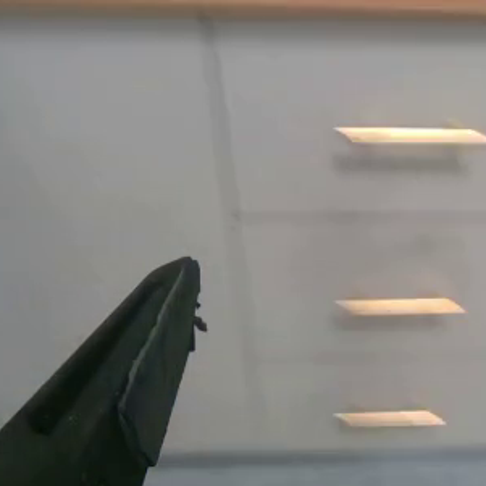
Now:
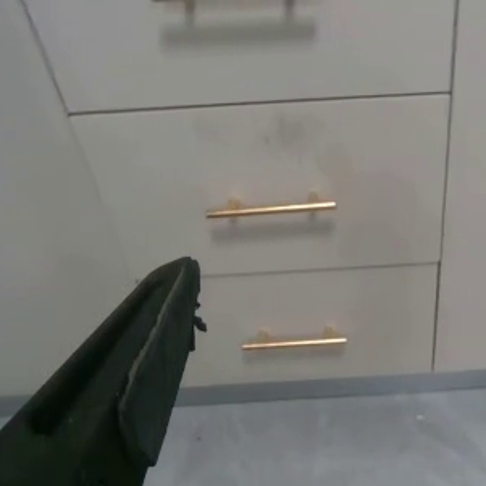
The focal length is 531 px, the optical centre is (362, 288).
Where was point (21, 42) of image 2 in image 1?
[220, 161]
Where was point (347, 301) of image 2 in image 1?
[441, 381]
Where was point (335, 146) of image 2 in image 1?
[465, 255]
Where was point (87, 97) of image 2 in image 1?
[263, 207]
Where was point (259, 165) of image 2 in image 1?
[396, 267]
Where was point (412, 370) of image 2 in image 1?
[481, 441]
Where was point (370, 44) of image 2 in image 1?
out of view
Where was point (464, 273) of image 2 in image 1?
out of view
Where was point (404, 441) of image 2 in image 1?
out of view
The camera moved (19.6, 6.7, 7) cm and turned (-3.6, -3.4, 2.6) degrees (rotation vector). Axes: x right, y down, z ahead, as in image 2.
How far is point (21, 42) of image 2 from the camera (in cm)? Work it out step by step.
Same point in image 1: (220, 161)
Lens distortion: small
With the camera's turn undone = (220, 161) rotated by (3.6, 3.4, -2.6) degrees = (245, 133)
Disparity in x = 245 - 21 = 224 px
Pixels from centre = 245 - 362 = -117 px
Depth = (focal length * move right - pixels from centre * move ahead) / disparity = (531 * 19.6 - (-117) * 7) / 224 = (10407.6 - (-819)) / 224 = 11226.6 / 224 = 50.1 cm
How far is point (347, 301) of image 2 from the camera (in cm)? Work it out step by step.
Same point in image 1: (441, 381)
Lens distortion: small
With the camera's turn undone = (441, 381) rotated by (3.6, 3.4, -2.6) degrees = (476, 343)
Disparity in x = 476 - 347 = 129 px
Pixels from centre = 476 - 362 = 114 px
Depth = (focal length * move right - pixels from centre * move ahead) / disparity = (531 * 19.6 - 114 * 7) / 129 = (10407.6 - 798) / 129 = 9609.6 / 129 = 74.5 cm
